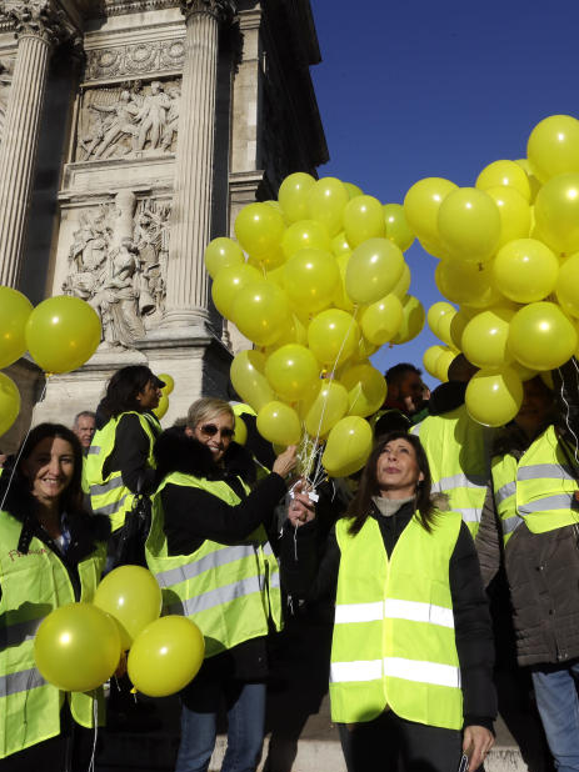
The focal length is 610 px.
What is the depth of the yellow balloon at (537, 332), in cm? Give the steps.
Endpoints: (507, 337), (578, 337)
Actual span ~ 27.2 cm
Span in the image = 578 - 507 = 71 px
Depth = focal length * actual span / span in the image = 610 * 27.2 / 71 = 233.7 cm
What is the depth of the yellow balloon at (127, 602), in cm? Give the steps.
Endpoints: (109, 572), (148, 625)
Actual span ~ 23.7 cm
Span in the image = sqrt((148 - 109)**2 + (625 - 572)**2) = 66 px
Depth = focal length * actual span / span in the image = 610 * 23.7 / 66 = 219.0 cm
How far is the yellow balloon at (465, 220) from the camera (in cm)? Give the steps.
Endpoints: (469, 187), (470, 263)
Actual span ~ 30.0 cm
Span in the image = sqrt((470 - 469)**2 + (263 - 187)**2) = 76 px
Depth = focal length * actual span / span in the image = 610 * 30.0 / 76 = 240.8 cm
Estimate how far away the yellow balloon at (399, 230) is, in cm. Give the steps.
Endpoints: (386, 204), (406, 250)
Actual span ~ 29.8 cm
Span in the image = sqrt((406 - 386)**2 + (250 - 204)**2) = 50 px
Depth = focal length * actual span / span in the image = 610 * 29.8 / 50 = 363.6 cm
